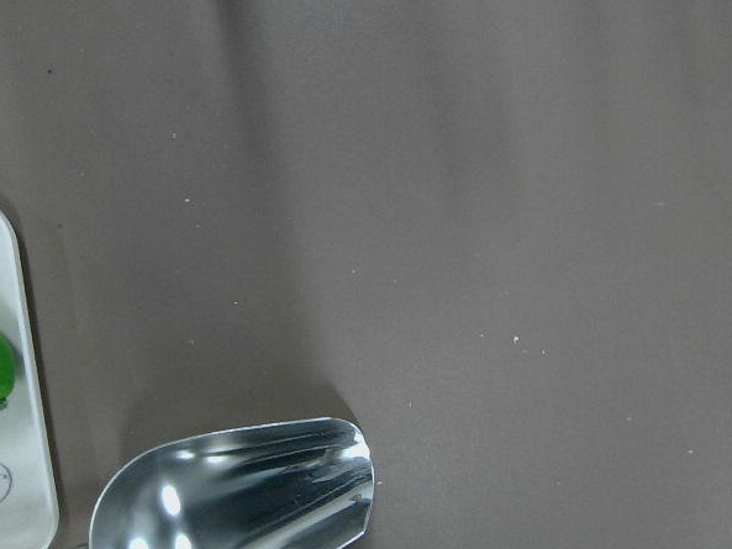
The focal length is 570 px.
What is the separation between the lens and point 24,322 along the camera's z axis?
32.5 cm

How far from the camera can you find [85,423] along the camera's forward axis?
33.5 centimetres

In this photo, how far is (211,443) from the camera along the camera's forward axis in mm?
307

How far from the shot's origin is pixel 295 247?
1.060ft

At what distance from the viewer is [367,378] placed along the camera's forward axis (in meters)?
0.33

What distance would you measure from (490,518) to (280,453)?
128 millimetres

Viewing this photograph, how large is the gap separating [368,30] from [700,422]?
0.29 metres

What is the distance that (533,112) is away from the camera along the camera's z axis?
31.3 cm

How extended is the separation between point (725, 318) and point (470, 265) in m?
0.15

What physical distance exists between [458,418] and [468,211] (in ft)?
0.39

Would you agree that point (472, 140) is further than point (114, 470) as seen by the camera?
No

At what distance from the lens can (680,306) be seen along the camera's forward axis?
1.045ft

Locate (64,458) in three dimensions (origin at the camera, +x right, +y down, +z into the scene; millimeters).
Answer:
(-176, 108, 337)

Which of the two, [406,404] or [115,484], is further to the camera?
[406,404]

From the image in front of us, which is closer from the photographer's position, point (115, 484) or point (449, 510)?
point (115, 484)

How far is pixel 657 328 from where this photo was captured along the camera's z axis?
1.050 ft

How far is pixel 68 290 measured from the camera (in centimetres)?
32.9

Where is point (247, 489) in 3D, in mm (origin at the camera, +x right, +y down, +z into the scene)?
(-66, 119, 319)

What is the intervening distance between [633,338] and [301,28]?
10.00 inches

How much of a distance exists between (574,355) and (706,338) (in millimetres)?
75

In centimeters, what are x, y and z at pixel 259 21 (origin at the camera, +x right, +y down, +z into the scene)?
(-5.9, -14.0, 31.4)
